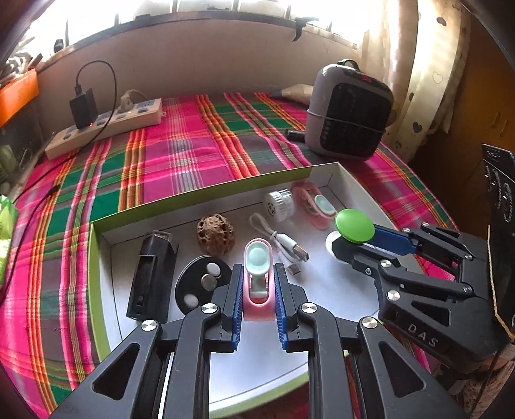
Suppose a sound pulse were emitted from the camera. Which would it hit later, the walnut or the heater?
the heater
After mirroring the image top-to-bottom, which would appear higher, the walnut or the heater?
the walnut
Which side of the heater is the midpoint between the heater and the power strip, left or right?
left
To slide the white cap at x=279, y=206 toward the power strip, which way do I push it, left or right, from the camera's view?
left
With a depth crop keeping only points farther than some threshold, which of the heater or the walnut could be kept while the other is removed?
the heater
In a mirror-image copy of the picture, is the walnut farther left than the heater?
no
